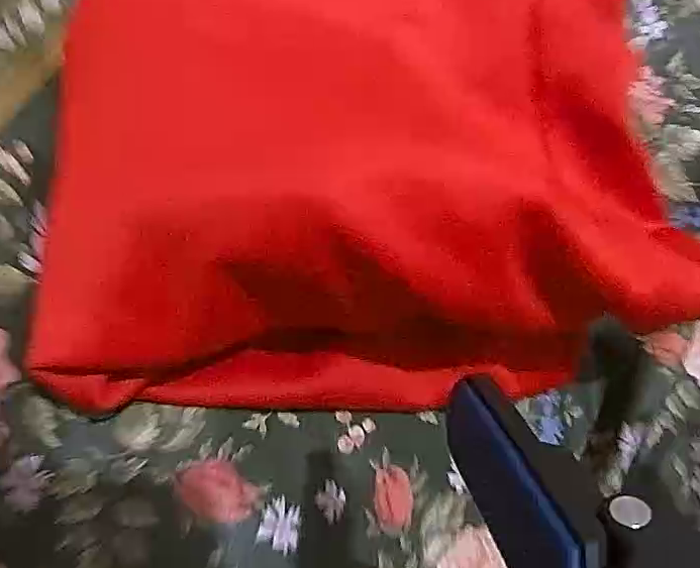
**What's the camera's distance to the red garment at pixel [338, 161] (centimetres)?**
14cm

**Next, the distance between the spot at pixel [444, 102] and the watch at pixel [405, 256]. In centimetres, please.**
I can't tell, because I don't see any watch.

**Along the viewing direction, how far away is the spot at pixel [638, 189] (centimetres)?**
21cm

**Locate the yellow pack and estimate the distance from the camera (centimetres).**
I can't tell, because I don't see any yellow pack.

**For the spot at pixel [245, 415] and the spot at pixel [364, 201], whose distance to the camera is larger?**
the spot at pixel [245, 415]

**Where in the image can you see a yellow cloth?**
I can't find the yellow cloth in this picture.

